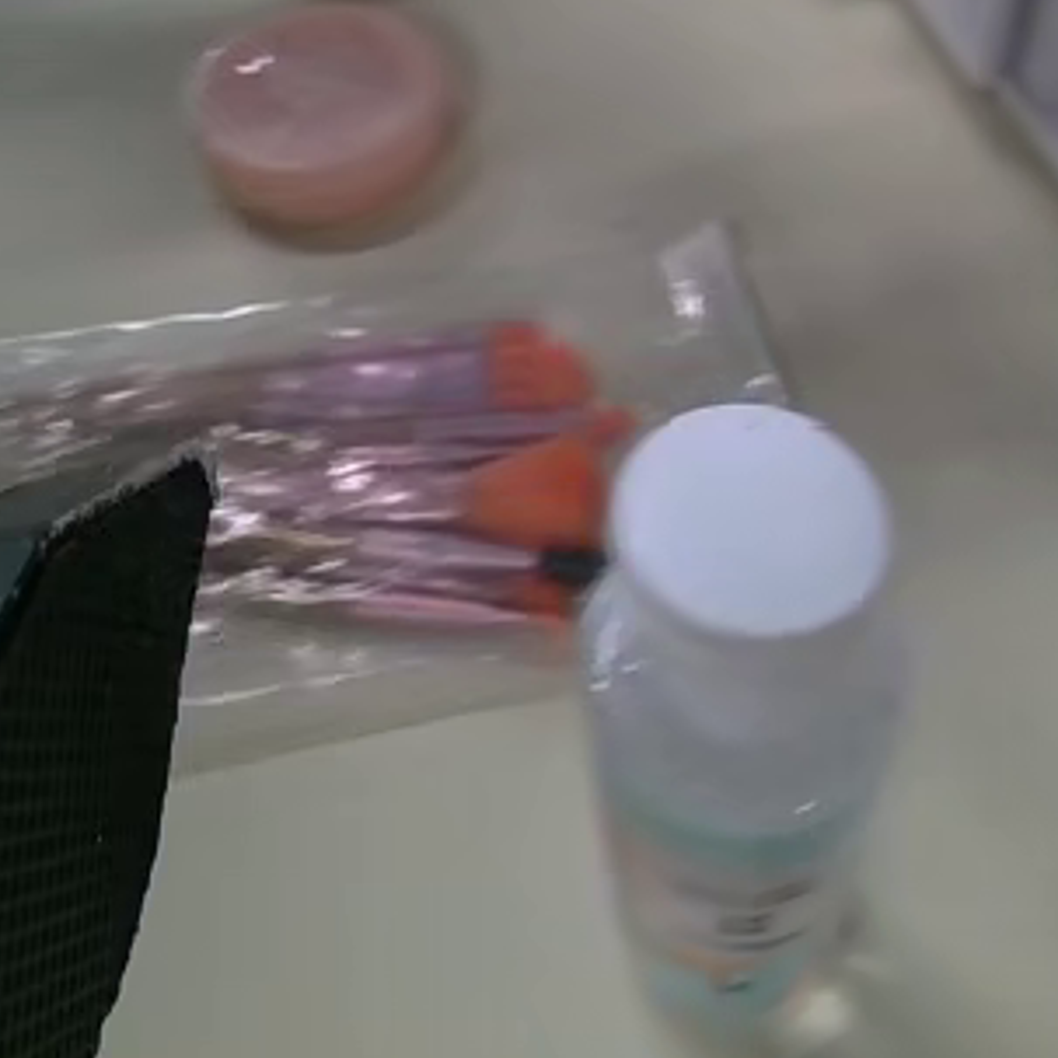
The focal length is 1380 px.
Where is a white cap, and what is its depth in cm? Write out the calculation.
Pixel: (748, 511)
Edges: (750, 406), (750, 640)
Size in pixels = 640 - 406 = 234 px
Actual size ≈ 1.8 cm
Distance from the camera = focal length × actual size / size in pixels = 1380 × 1.8 / 234 = 10.6 cm
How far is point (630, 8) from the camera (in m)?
0.305
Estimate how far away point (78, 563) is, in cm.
7.5
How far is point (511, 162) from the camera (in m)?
0.277
